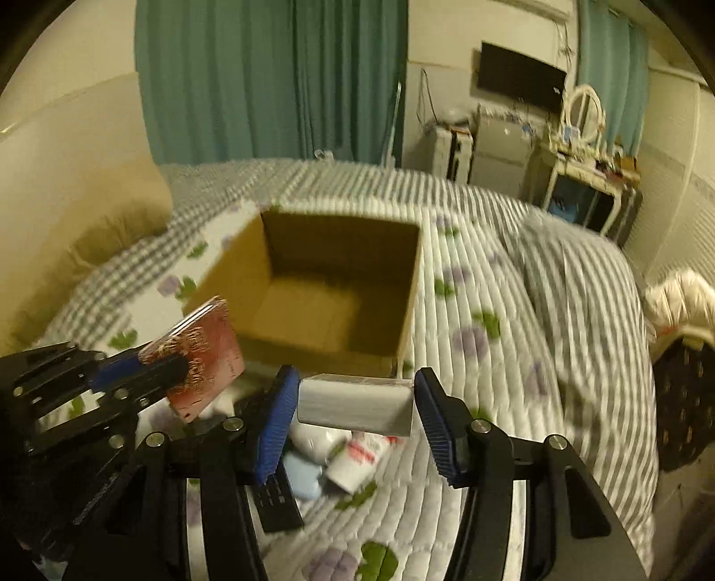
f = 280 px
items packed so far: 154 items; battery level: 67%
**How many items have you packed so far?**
154 items

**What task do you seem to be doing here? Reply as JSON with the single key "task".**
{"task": "packing small items into an open cardboard box"}

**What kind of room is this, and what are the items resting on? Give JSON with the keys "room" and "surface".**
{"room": "bedroom", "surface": "bed with a floral quilted cover"}

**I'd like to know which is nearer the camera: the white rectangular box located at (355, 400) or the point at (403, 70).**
the white rectangular box located at (355, 400)

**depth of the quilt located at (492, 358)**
around 11 inches

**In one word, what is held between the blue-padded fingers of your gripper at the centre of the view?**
Box

